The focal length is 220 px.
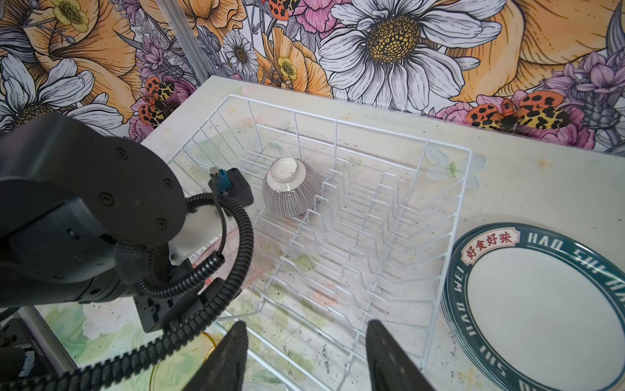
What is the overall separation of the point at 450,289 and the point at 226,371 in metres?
0.297

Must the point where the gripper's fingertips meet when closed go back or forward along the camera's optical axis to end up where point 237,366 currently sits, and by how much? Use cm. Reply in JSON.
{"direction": "back", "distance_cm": 1.7}

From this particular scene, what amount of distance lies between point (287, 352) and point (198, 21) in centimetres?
83.6

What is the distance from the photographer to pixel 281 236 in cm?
40.6

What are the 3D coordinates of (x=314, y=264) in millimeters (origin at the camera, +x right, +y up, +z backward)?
(14, -91, -371)

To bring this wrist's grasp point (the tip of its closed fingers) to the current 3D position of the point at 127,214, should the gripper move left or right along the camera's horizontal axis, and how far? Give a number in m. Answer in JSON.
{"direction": "left", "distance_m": 0.088}

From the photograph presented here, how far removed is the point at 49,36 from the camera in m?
0.476

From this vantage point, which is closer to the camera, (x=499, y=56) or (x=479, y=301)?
(x=479, y=301)

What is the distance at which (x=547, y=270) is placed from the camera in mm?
283

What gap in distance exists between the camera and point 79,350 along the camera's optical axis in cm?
36.8

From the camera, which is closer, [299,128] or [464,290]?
[464,290]

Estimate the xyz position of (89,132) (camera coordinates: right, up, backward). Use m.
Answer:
(-0.106, 0.034, -0.107)

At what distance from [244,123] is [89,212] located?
1.778ft

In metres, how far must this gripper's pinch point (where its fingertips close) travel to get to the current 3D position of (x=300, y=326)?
0.263

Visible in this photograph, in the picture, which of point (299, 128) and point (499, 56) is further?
point (299, 128)

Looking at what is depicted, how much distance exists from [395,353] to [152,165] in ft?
0.507

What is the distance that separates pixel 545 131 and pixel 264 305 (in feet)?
1.989

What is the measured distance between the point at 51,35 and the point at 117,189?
67.8 cm

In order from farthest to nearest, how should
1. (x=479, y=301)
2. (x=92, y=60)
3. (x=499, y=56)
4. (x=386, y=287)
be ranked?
(x=92, y=60), (x=499, y=56), (x=386, y=287), (x=479, y=301)

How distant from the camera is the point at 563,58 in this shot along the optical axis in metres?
0.339

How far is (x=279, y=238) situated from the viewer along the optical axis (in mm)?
404

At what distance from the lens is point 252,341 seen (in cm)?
33.0

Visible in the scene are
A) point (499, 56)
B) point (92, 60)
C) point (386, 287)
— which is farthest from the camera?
point (92, 60)

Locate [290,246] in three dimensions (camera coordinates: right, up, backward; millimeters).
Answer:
(-29, -67, -392)

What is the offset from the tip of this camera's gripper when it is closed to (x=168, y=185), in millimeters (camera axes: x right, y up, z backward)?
(-87, 63, -45)

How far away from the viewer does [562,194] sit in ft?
1.173

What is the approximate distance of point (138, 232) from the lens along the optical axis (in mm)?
111
